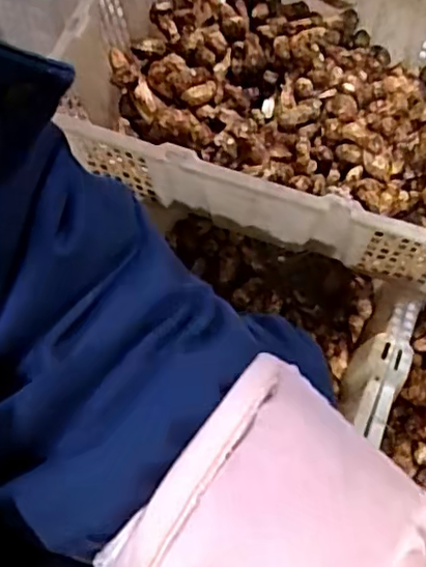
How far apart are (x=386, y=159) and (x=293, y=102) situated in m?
0.131

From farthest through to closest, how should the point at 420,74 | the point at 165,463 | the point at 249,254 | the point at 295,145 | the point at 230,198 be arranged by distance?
the point at 249,254 > the point at 420,74 > the point at 295,145 > the point at 230,198 > the point at 165,463

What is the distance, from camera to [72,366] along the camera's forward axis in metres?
0.267

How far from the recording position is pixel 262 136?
0.746 m

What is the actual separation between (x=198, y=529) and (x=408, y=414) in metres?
0.585

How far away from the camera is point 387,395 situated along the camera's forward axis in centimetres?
68.3

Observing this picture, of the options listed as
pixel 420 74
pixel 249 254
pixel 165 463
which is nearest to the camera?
pixel 165 463

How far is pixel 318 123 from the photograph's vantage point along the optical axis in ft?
2.434

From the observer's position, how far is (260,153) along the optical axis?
2.348ft

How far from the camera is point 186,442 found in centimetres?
25.9

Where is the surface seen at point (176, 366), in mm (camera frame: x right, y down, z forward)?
(-15, 35, 273)

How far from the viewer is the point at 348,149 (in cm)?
71.4

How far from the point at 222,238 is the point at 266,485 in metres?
0.696

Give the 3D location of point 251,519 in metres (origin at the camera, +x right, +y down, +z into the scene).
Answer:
(0.015, 0.089, 0.241)

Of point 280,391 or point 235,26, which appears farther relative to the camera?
point 235,26

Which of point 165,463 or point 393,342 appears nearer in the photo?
point 165,463

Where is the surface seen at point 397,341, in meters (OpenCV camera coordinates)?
(0.208, 0.066, 0.707)

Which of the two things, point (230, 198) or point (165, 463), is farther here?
point (230, 198)

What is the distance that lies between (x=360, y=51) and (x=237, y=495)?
66.2cm

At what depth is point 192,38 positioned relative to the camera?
766 millimetres

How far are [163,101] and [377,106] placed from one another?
256 mm

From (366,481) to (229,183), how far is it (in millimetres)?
402

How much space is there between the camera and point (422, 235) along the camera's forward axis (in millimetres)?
575
